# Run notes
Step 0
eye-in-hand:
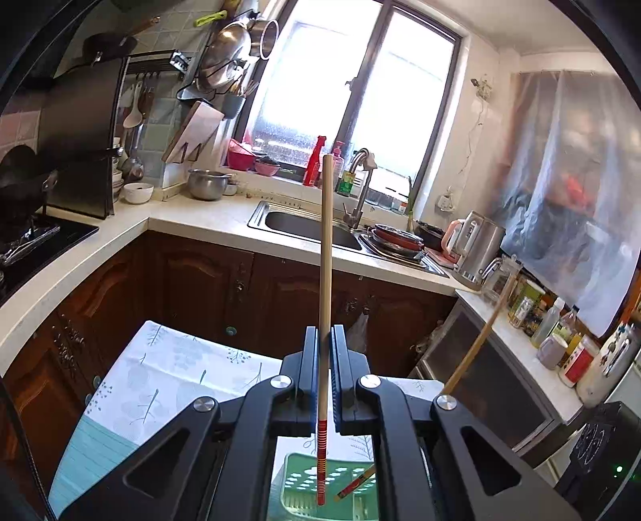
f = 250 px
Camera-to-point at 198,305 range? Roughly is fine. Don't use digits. Seventy-four centimetres
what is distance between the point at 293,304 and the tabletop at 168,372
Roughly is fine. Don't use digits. Forty-nine centimetres
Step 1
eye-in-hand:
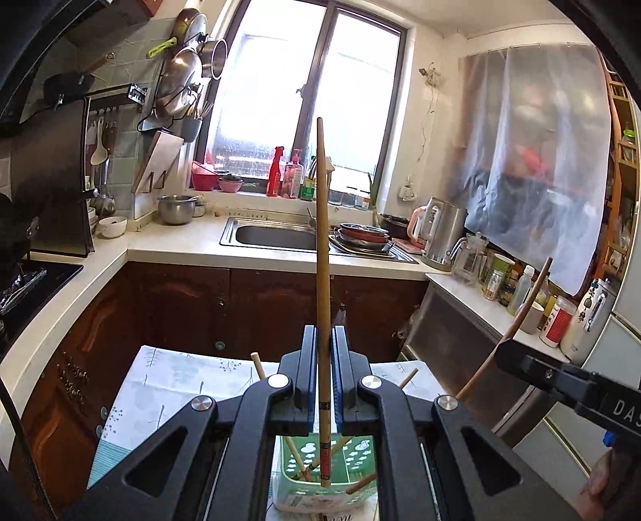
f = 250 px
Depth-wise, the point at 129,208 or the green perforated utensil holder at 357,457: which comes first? The green perforated utensil holder at 357,457
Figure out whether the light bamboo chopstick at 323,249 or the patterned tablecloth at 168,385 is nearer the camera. The light bamboo chopstick
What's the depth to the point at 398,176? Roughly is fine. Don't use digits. One hundred thirty-three centimetres
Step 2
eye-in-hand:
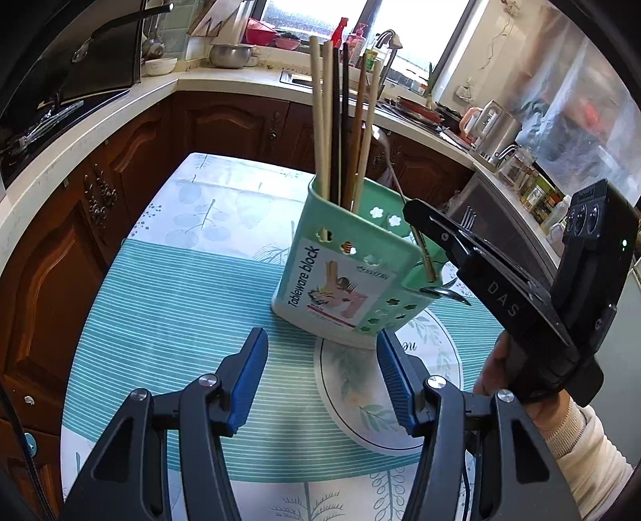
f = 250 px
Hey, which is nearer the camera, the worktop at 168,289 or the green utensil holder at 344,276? The green utensil holder
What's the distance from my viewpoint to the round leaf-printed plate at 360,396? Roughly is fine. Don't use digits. Twenty-two centimetres
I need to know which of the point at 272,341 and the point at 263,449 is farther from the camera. The point at 272,341
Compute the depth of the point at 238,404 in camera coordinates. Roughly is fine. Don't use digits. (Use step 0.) Seven centimetres
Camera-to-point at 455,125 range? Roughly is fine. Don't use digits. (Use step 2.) Ninety-eight centimetres
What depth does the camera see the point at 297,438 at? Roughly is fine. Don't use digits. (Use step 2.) Eighteen centimetres
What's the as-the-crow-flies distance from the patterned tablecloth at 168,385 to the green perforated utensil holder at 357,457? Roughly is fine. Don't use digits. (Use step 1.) Thirty-four centimetres
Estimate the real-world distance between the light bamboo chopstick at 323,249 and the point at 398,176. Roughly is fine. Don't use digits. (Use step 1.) One hundred forty-one centimetres
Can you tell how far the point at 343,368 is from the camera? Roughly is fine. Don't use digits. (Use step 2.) Twenty-three centimetres
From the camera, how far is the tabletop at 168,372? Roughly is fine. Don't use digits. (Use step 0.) Thirty-two centimetres
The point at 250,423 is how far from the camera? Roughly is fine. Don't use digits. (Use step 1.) Six centimetres
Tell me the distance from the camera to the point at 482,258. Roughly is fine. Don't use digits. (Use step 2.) Eleven centimetres
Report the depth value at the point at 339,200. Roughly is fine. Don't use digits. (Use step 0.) One hundred twenty-two centimetres
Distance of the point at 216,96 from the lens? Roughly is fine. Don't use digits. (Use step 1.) One hundred three centimetres
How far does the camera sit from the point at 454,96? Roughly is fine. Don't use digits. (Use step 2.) One hundred centimetres
